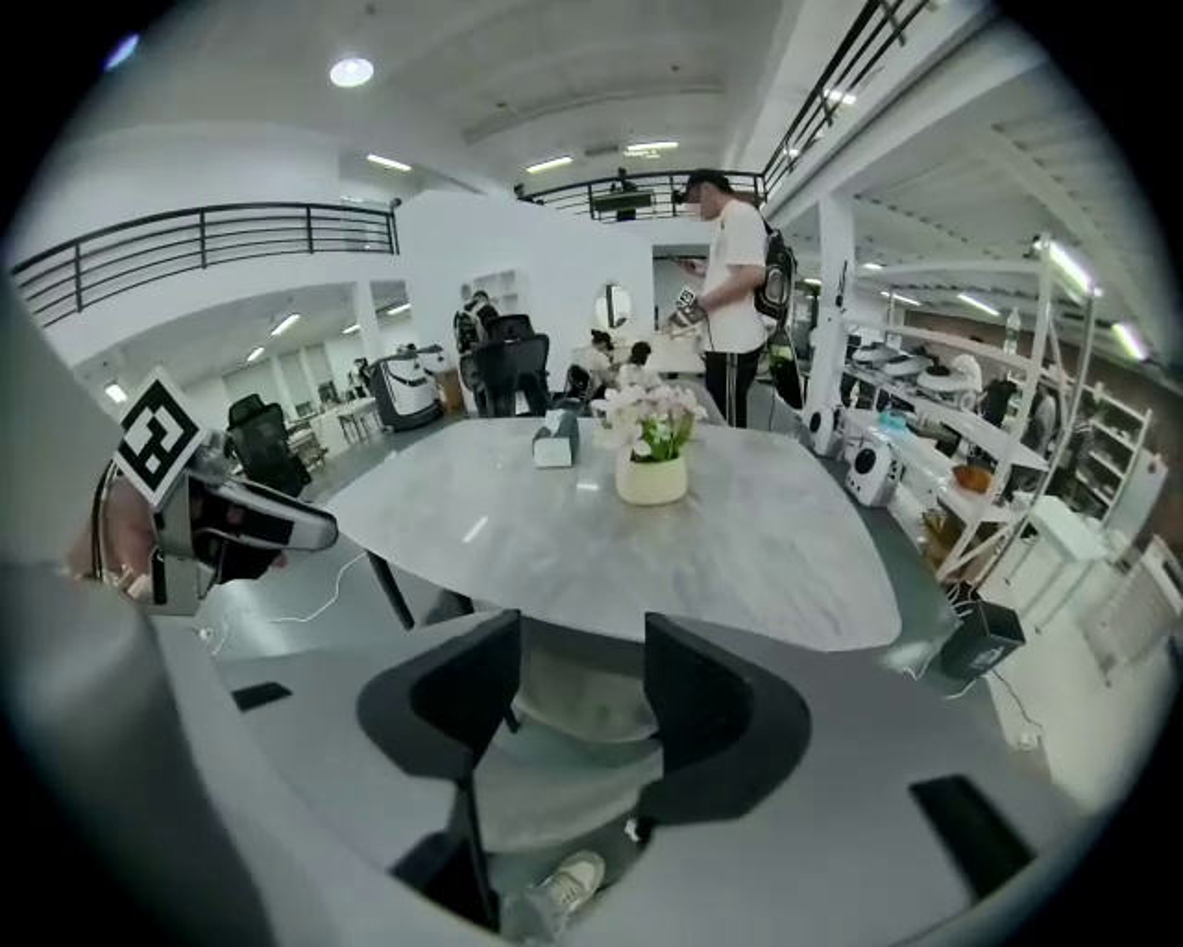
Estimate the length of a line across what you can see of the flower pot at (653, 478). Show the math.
True size ~ 11.7 cm
Edge pixels: (616, 477), (686, 477)
Size in the image = 686 - 616 = 70 px
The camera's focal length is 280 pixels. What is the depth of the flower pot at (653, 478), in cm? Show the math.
Depth = focal length * true size / size in the image = 280 * 11.7 / 70 = 46.8 cm
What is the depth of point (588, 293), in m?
3.183
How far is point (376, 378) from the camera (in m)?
3.136
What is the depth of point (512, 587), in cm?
34.0
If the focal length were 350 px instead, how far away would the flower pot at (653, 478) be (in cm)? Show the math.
Depth = focal length * true size / size in the image = 350 * 11.7 / 70 = 58.5 cm
